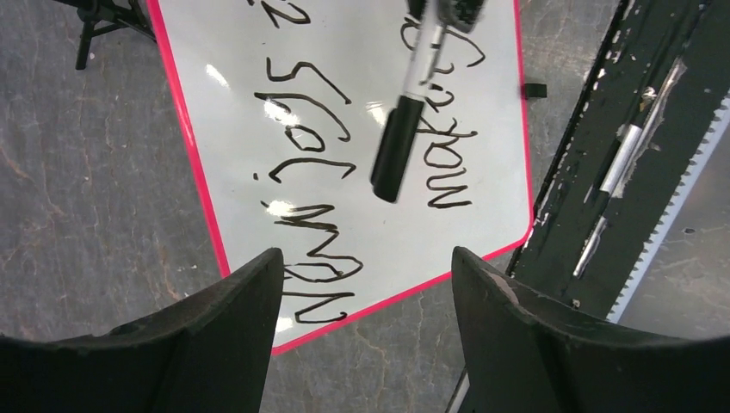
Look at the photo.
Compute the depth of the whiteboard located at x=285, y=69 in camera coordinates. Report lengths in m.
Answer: Approximately 0.241 m.
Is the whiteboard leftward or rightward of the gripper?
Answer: Left, no doubt.
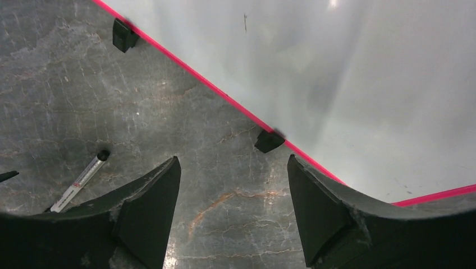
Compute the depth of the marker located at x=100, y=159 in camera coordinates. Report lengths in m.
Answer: Approximately 0.255 m.
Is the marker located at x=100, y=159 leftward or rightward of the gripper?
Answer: Left, no doubt.
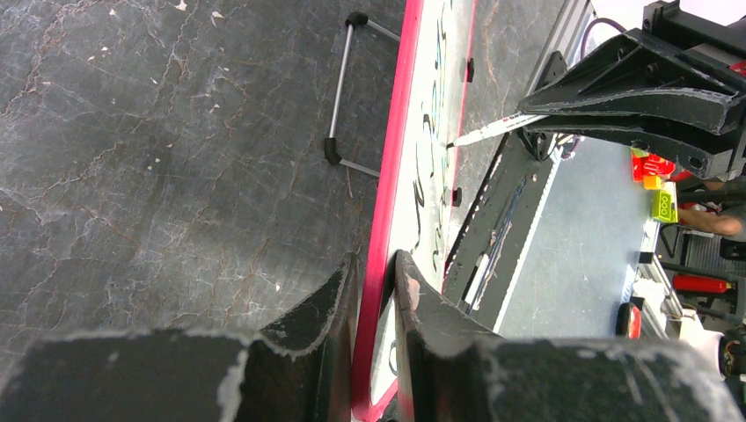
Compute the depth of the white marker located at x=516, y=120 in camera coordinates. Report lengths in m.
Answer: Approximately 0.279 m.
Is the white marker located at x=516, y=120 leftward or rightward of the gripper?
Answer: Right, no doubt.
